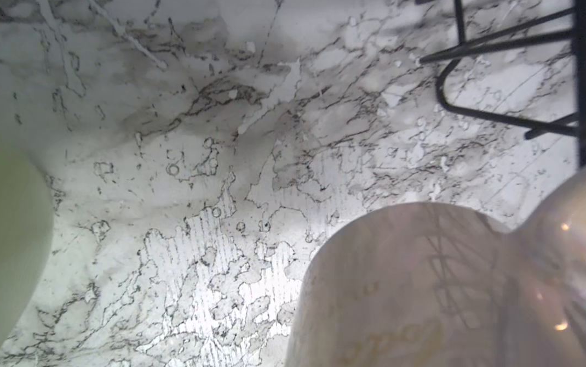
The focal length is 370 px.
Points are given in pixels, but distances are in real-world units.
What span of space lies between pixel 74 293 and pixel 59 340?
0.025m

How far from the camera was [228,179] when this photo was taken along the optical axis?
0.652 feet

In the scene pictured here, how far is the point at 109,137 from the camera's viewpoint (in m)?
0.176

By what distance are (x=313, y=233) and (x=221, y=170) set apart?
6.6cm

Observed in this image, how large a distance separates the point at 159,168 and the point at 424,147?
0.526 feet

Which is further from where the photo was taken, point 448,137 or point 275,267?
point 448,137

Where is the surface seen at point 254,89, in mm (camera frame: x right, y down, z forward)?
(-20, -45, 198)

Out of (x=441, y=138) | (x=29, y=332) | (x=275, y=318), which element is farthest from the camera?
(x=441, y=138)

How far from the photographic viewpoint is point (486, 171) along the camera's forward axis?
25.9 centimetres

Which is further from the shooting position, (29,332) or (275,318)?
(275,318)

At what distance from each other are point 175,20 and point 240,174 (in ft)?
0.251

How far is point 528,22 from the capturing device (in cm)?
25.2

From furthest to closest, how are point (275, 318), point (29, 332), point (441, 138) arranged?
point (441, 138), point (275, 318), point (29, 332)

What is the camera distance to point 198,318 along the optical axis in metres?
0.202

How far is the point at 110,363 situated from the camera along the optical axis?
188 mm

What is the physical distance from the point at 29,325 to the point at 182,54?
0.148 metres

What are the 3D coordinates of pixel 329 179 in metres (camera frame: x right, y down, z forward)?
(0.021, -0.001, 0.220)

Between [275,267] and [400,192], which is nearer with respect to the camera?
[275,267]

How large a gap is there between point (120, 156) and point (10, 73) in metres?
0.054

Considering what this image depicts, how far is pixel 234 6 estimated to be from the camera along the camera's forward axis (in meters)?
0.189

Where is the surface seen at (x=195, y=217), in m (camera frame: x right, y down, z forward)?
(-0.053, 0.018, 0.195)

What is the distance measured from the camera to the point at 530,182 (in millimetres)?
275

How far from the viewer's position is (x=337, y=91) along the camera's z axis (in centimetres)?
21.4
